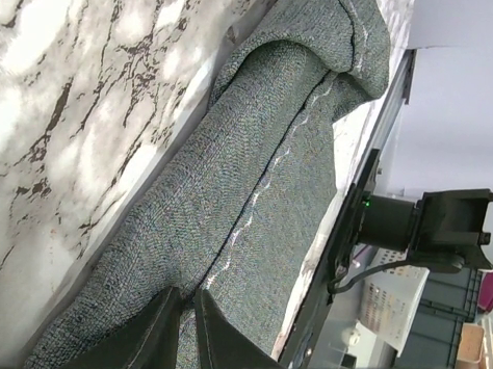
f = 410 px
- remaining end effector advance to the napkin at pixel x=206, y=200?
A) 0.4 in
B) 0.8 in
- B)
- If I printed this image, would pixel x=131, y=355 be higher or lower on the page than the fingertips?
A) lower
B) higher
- A)
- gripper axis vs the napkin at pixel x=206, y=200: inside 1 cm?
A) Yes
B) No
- B)
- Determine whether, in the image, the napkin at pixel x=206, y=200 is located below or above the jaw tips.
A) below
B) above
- B)
